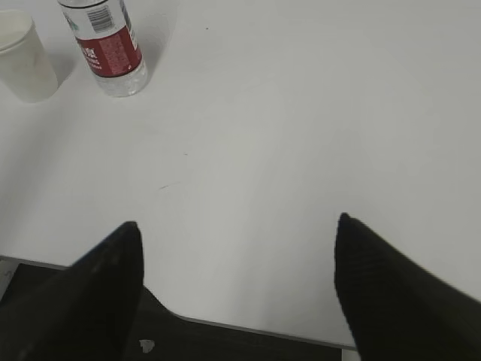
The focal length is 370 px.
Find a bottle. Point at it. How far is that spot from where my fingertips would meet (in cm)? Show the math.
Where the fingertips would meet: at (238, 244), depth ~ 12.1 cm
Bottle: at (108, 49), depth ~ 40.1 cm
Ahead = object depth - fingertip depth = 40.1 - 12.1 = 28.0 cm
Right of the fingertips ~ -14.3 cm
Down from the fingertips ~ -15.2 cm
Straight-line distance = sqrt(ahead**2 + right**2 + down**2) = sqrt(28.0**2 + (-14.3)**2 + (-15.2)**2) = 34.9 cm
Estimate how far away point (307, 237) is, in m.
0.34
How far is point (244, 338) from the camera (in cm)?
31.0
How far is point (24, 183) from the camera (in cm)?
39.5
